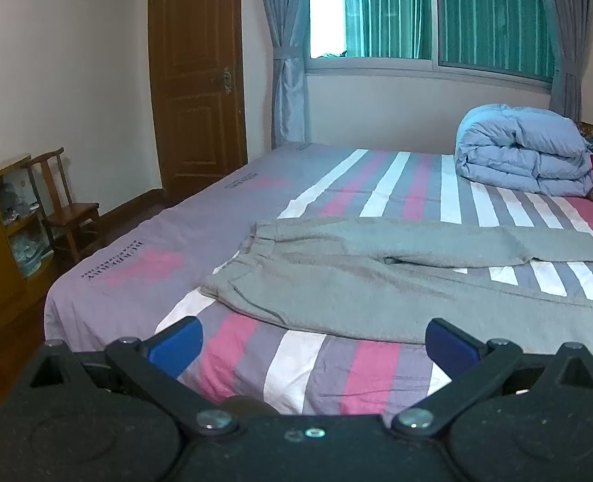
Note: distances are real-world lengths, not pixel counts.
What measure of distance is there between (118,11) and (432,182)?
233.6 cm

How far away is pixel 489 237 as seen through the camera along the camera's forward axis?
2.241 feet

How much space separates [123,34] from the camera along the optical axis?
1862mm

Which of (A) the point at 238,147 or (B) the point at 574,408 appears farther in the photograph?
(A) the point at 238,147

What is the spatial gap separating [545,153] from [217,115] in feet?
6.288

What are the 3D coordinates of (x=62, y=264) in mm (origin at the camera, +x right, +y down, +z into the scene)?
(-1382, 138, 1653)

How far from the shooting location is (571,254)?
1.926ft

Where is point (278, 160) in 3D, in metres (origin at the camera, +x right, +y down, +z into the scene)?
(-0.075, -0.323, 1.348)

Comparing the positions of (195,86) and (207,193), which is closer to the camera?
(207,193)

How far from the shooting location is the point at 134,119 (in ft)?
7.259

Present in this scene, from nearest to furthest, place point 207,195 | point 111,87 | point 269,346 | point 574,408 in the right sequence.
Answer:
1. point 574,408
2. point 269,346
3. point 207,195
4. point 111,87

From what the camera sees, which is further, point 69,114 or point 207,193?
point 69,114

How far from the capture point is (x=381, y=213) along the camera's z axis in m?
0.831

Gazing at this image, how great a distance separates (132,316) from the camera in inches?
19.90

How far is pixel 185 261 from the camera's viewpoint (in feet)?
2.157

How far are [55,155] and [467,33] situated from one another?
257.8cm

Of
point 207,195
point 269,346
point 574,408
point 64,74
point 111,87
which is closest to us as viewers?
point 574,408

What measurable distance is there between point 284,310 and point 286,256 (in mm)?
164

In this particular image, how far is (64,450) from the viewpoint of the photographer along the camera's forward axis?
42 millimetres

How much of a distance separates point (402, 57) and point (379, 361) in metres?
1.833

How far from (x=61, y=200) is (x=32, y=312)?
0.801 meters

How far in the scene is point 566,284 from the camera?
0.497 m

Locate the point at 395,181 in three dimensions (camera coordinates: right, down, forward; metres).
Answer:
(0.322, -0.195, 1.069)
